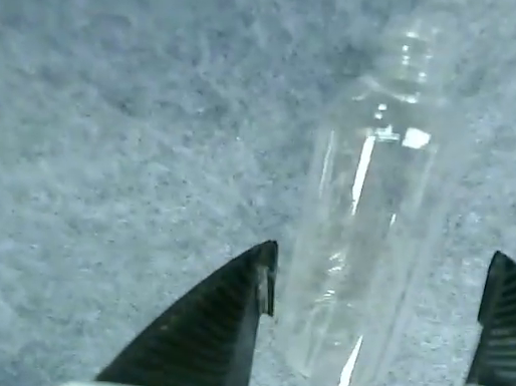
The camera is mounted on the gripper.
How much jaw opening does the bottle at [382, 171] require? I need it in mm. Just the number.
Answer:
49
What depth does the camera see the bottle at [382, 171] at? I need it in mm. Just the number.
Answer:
152
